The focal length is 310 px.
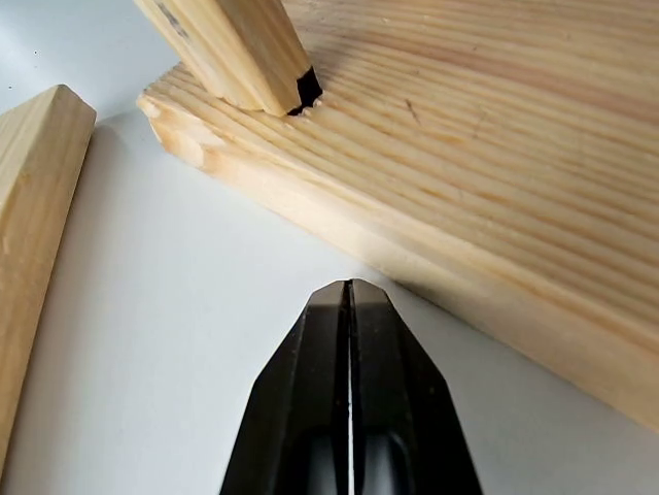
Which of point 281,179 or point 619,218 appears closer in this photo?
point 619,218

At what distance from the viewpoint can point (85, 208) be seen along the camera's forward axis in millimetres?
127

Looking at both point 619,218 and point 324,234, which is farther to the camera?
point 324,234

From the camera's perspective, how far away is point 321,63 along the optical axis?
11.2cm

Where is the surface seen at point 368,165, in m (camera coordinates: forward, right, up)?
(0.089, 0.008, 0.029)

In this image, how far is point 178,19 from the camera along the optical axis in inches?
3.53

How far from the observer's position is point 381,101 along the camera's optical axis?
98 mm

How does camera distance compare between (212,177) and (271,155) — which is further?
(212,177)

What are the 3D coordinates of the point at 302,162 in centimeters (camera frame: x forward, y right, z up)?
(9.6, -1.2, 3.3)

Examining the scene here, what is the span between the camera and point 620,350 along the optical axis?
0.060 meters

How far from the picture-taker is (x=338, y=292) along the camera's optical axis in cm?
8.7

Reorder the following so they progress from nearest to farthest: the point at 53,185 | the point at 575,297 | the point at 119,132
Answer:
1. the point at 575,297
2. the point at 53,185
3. the point at 119,132

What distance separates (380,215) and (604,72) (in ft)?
0.251

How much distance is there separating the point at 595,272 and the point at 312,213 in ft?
0.240

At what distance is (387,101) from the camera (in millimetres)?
97

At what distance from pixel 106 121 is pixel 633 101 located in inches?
8.31

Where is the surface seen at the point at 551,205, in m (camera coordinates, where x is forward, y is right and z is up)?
(0.071, 0.047, 0.014)

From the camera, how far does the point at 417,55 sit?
104 mm

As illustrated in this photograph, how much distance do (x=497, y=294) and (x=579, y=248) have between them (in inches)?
0.72

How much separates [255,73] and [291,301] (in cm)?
6.9

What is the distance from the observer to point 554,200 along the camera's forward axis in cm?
7.1

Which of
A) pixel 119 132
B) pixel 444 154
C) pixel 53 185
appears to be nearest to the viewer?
pixel 444 154

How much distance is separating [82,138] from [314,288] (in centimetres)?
13.5
